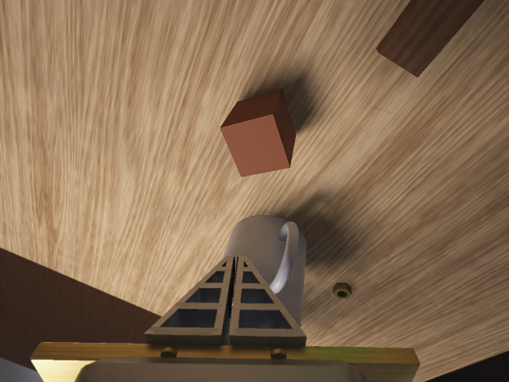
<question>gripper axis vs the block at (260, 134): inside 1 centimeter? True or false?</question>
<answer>False</answer>
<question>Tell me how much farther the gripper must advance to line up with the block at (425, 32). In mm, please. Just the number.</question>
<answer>103</answer>
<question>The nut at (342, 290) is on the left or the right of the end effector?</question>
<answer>right</answer>
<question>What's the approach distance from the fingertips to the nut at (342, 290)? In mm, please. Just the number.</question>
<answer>148</answer>
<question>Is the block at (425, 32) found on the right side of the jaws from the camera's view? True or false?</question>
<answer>True</answer>
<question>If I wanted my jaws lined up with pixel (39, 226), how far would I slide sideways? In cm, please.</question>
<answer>left: 29.8</answer>
